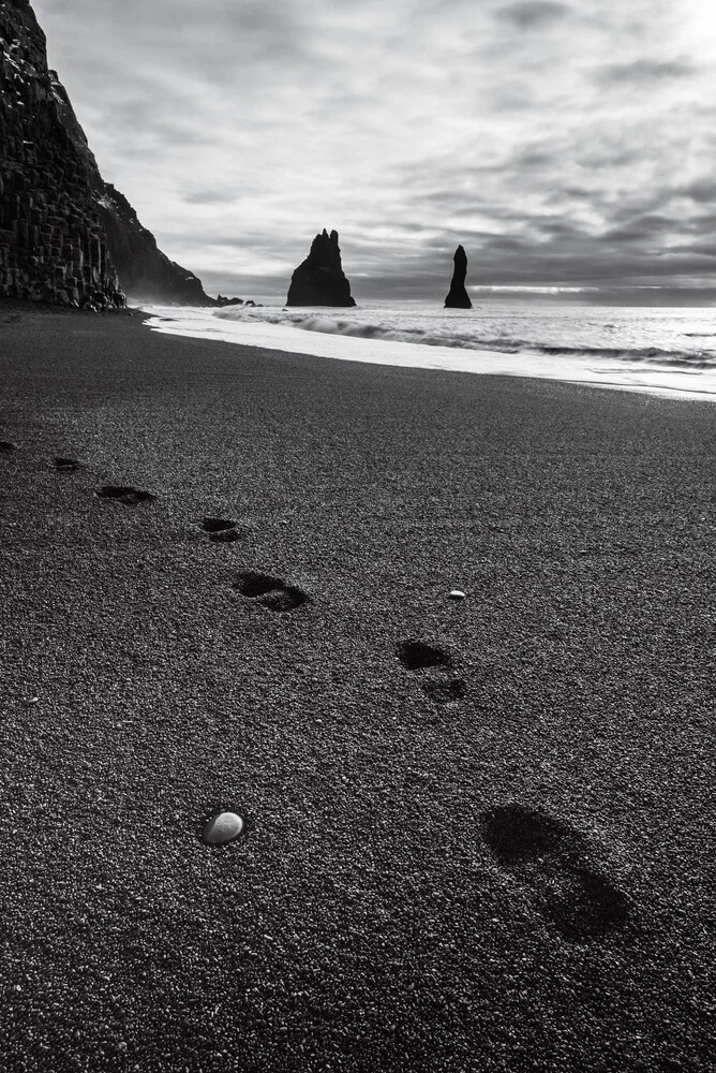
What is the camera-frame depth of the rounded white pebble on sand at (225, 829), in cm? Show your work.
Opposite edges: (205, 829), (243, 828)
True size parallel to the image plane ≈ 6.3 cm
Size in the image = √((243 - 205)² + (829 - 828)²) = 38 px
Focal length ≈ 720 px
Depth = focal length × true size / size in the image = 720 × 6.3 / 38 = 119.4 cm
